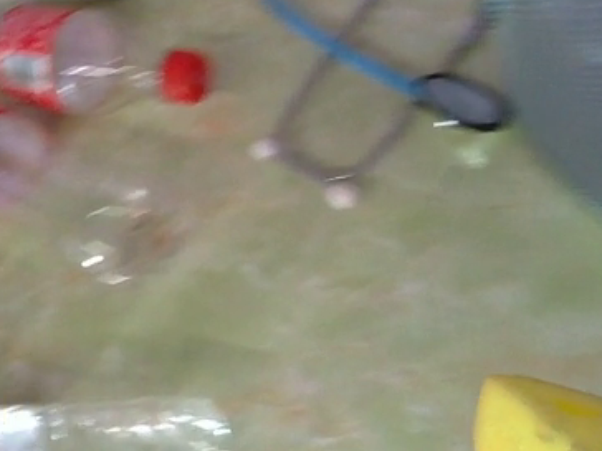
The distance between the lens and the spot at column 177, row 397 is 13.0 in.
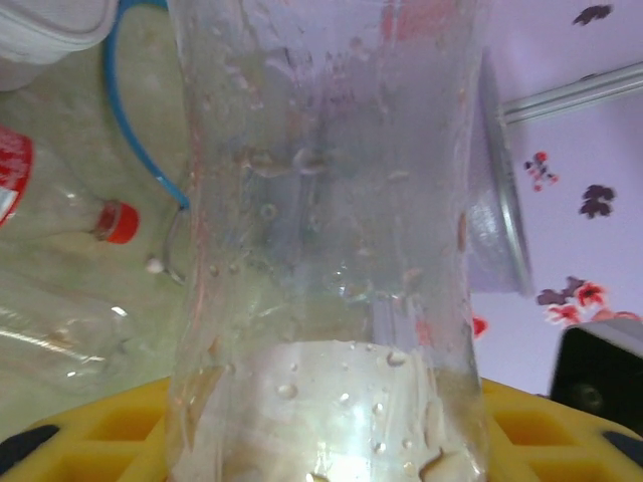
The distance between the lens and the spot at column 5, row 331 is 9.5 in.
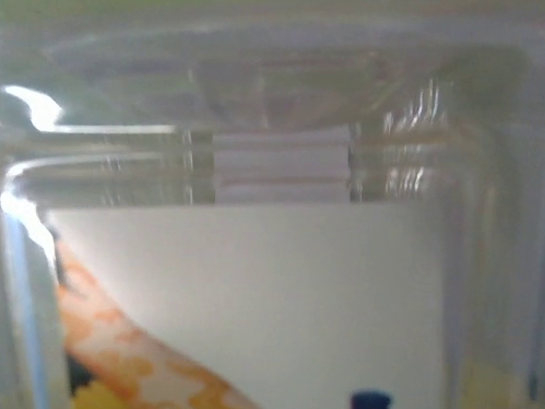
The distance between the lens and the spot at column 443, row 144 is 3.1 in.
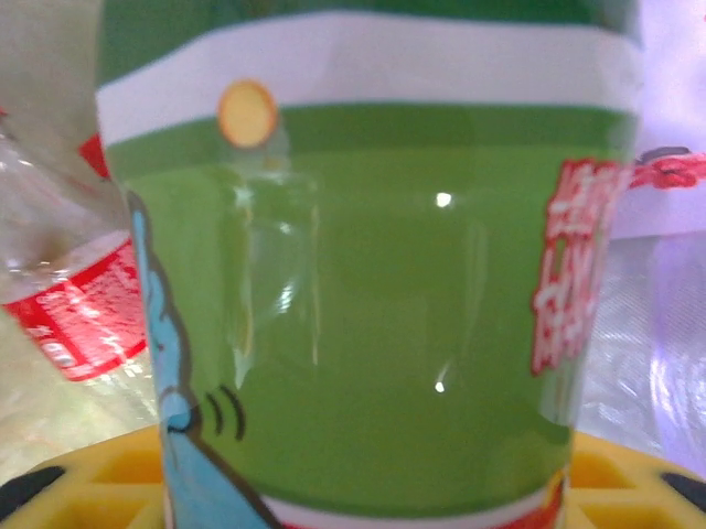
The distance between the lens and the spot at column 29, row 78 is 8.5 in.
